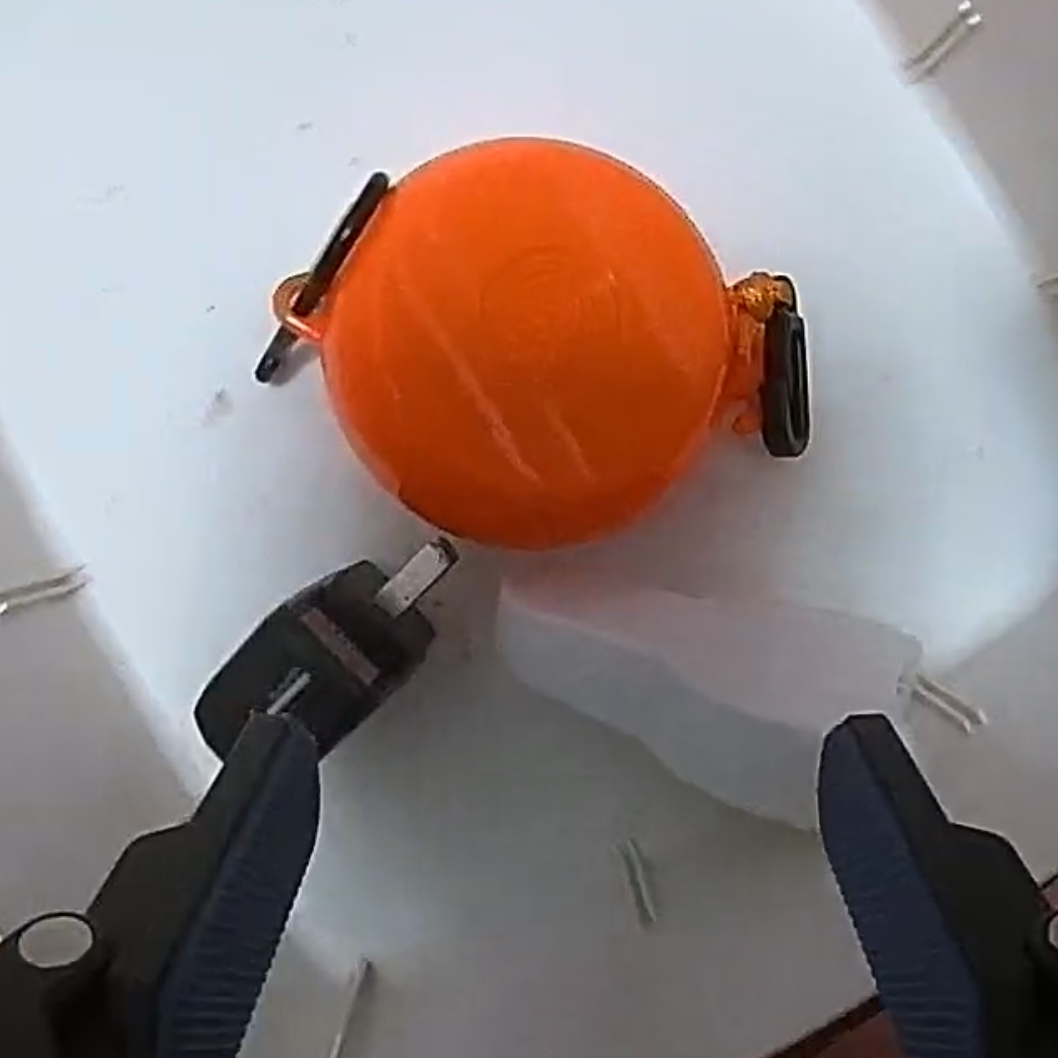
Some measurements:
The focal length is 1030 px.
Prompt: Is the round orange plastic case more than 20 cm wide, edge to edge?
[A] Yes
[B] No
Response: B

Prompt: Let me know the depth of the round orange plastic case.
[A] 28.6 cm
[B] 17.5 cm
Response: B

